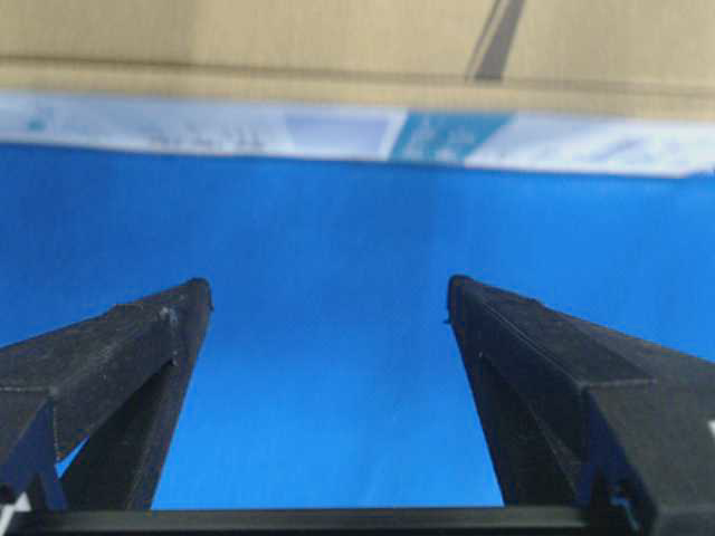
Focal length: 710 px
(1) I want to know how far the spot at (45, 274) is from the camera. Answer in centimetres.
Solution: Roughly 19.6 centimetres from the viewpoint.
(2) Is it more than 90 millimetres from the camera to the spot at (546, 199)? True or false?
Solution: true
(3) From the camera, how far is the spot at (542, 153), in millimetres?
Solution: The depth is 167 millimetres.
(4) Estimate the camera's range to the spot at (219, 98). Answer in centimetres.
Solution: About 13.0 centimetres from the camera.
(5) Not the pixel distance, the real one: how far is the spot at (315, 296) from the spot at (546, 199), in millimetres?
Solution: Roughly 69 millimetres.
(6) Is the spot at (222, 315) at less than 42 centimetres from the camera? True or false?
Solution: true
